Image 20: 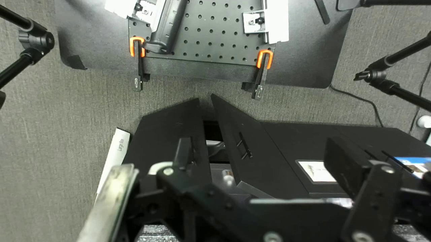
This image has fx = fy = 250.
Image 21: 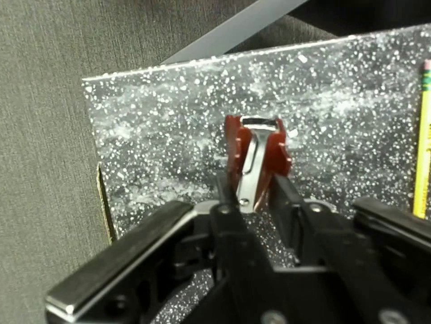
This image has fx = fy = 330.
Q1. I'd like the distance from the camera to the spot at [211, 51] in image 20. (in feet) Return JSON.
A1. {"answer_ft": 1.7}

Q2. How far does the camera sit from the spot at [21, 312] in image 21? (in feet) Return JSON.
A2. {"answer_ft": 3.9}

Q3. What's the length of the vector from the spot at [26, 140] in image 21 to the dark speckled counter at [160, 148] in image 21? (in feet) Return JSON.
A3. {"answer_ft": 3.2}

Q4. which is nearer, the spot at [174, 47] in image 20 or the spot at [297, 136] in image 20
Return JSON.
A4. {"answer": "spot at [174, 47] in image 20"}

